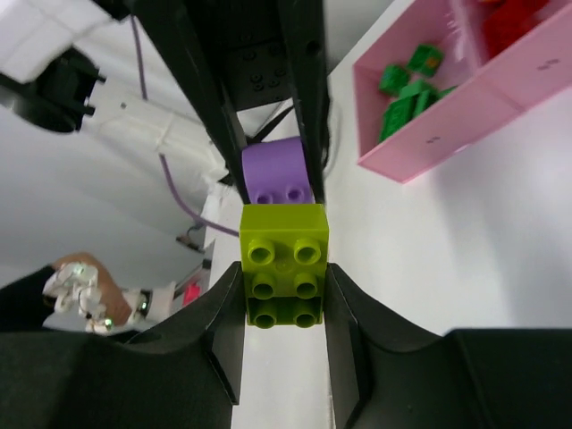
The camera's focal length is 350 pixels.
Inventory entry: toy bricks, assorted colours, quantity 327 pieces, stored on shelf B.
I want the depth gap: how far behind point (417, 309) is point (365, 233)? about 0.104 m
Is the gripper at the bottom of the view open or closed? It is closed around an object.
Is it the case that point (197, 140) lies farther from the camera than point (113, 245)? no
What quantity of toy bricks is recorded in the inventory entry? 327 pieces
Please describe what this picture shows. A black gripper holds a yellow-green toy brick next to a purple brick held by another dark gripper, above a white surface with a pink divided box containing green and red blocks.
Point (530, 14): more than 0.2 m from the lens or not? yes
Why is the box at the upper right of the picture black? It is pink, not black.
Tell me how far into the scene the yellow-green brick at (284, 265) sits, measured from the camera. about 0.127 m
